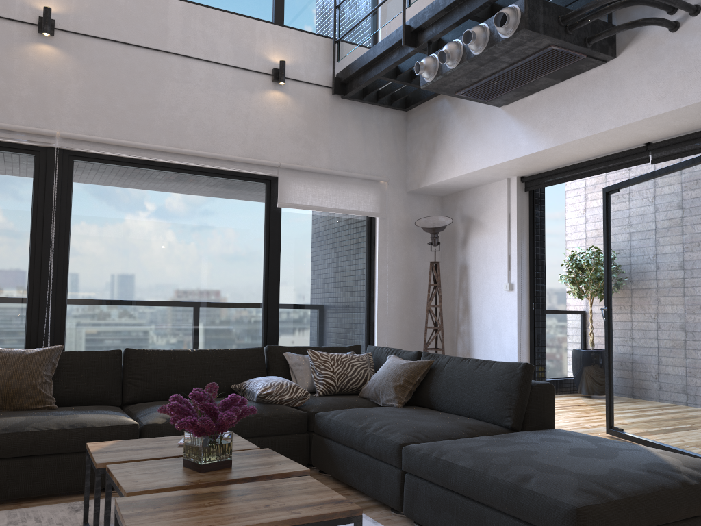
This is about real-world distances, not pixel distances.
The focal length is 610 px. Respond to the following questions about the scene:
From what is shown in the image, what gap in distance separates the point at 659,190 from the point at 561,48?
1638 millimetres

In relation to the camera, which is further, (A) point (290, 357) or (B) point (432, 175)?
(B) point (432, 175)

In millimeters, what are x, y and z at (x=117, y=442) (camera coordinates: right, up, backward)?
(-1024, -745, -2666)

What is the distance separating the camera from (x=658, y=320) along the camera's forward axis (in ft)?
14.6

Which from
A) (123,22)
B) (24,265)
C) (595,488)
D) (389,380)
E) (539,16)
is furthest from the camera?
(123,22)

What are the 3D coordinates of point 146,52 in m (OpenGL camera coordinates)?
(-1.51, 1.63, -4.49)

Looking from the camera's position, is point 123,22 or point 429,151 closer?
point 123,22

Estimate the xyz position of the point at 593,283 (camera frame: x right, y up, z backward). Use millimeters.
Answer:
(3013, -135, -7536)

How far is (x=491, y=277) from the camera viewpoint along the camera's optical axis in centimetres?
505

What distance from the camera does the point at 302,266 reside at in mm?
5089

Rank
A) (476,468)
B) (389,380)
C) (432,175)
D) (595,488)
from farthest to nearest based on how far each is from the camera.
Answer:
1. (432,175)
2. (389,380)
3. (476,468)
4. (595,488)

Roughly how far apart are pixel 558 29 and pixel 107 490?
3180 mm

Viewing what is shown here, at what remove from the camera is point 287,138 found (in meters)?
4.99

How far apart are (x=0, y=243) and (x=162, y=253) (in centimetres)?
106

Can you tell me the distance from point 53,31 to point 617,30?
3608 mm

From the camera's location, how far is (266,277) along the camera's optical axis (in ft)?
16.1

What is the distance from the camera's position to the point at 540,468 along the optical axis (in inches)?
87.9

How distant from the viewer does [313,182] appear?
5.07m

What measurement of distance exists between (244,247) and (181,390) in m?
1.36

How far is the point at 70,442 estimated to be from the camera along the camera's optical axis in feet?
9.83

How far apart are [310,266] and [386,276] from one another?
2.33 feet

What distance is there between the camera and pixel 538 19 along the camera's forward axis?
3.30 meters
